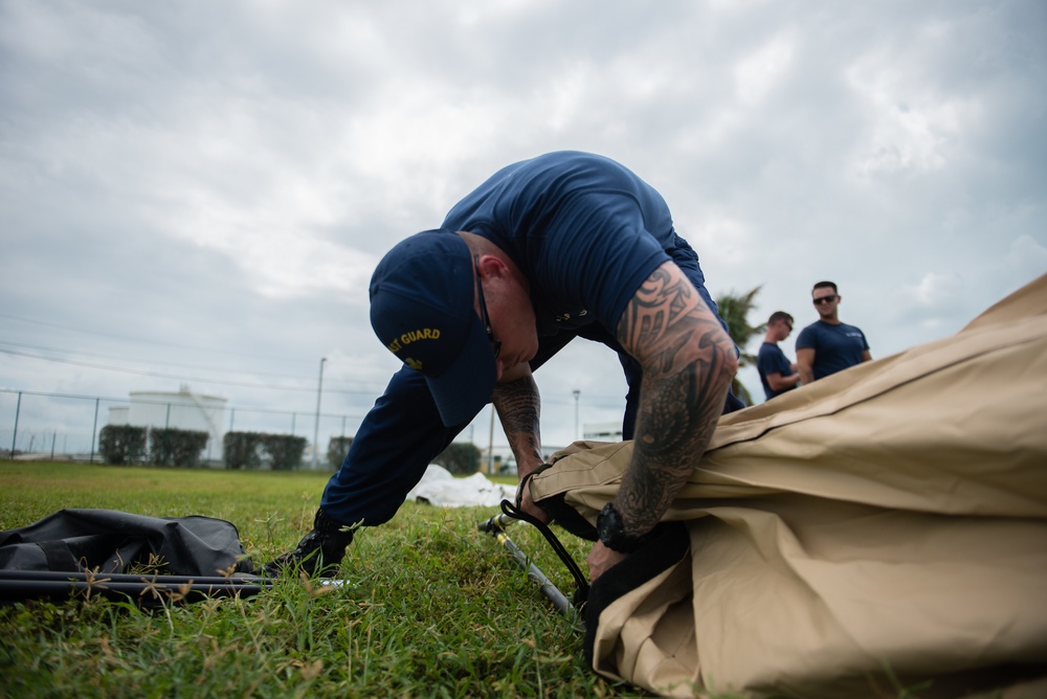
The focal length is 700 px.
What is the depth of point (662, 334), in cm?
87.0
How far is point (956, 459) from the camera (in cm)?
70.2
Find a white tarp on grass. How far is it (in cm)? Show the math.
Location: (459, 490)
Opposite edges: (413, 488), (515, 494)
Size in pixels = √((515 − 413)² + (494 − 488)²) = 102 px
Physical size ≈ 62.5 cm
Distance = focal length × physical size ÷ size in pixels = 700 × 62.5 ÷ 102 = 428.9 cm
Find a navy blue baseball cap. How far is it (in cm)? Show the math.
Location: (436, 320)
Opposite edges: (406, 239), (469, 419)
Size in pixels = √((469 − 406)² + (419 − 239)²) = 191 px
Physical size ≈ 27.7 cm
Distance = focal length × physical size ÷ size in pixels = 700 × 27.7 ÷ 191 = 101.5 cm
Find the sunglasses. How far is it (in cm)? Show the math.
Location: (484, 311)
Opposite edges: (472, 256), (496, 358)
Size in pixels = √((496 − 472)² + (358 − 256)²) = 105 px
Physical size ≈ 16.6 cm
Distance = focal length × physical size ÷ size in pixels = 700 × 16.6 ÷ 105 = 110.7 cm
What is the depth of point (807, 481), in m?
0.814
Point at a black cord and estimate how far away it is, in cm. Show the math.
Location: (556, 548)
Opposite edges: (508, 500), (587, 599)
Size in pixels = √((587 − 508)² + (599 − 500)²) = 127 px
Physical size ≈ 21.2 cm
Distance = focal length × physical size ÷ size in pixels = 700 × 21.2 ÷ 127 = 116.9 cm
